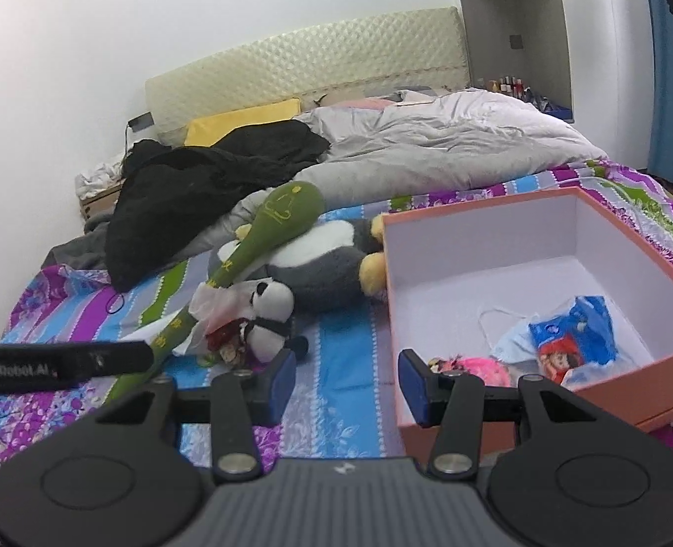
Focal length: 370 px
- What's the distance from my viewpoint to the surface at <379, 378>, in centimeters? No need to be exact.
- 41 centimeters
- Estimate how far from the lens the surface at <460, 398> is. Report lengths in centimeters. No need to be exact.
- 8 centimeters
- What's the camera depth reading for the surface at <448, 113>, in centimeters? No need to be exact.
- 112 centimeters
- I wonder if the surface at <73, 84> is further away from the camera than the surface at <152, 191>. Return a boolean.
- true
- Along the viewing direction, how far away is the surface at <508, 154>, in centimeters? No need to be exact.
- 77 centimeters
- What is the distance between the camera and the surface at <568, 9>, in centimeters? No need to be exact.
- 118 centimeters
